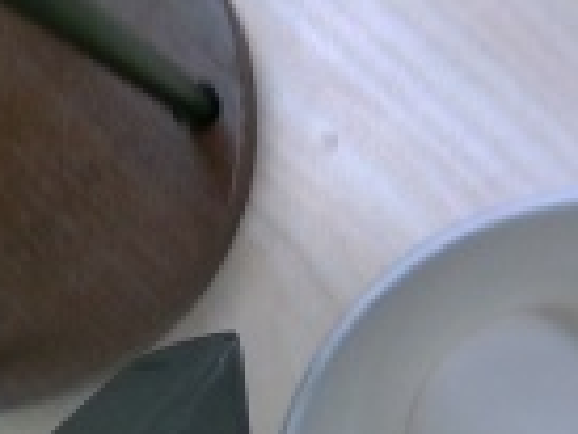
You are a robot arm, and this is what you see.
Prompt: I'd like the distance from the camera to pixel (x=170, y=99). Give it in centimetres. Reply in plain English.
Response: The distance from the camera to pixel (x=170, y=99) is 15 centimetres.

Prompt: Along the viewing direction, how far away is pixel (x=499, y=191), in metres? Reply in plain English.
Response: Along the camera's viewing axis, pixel (x=499, y=191) is 0.17 metres out.

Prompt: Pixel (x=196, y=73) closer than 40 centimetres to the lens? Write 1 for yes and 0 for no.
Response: 1

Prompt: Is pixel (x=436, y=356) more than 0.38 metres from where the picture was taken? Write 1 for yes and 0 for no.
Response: 0

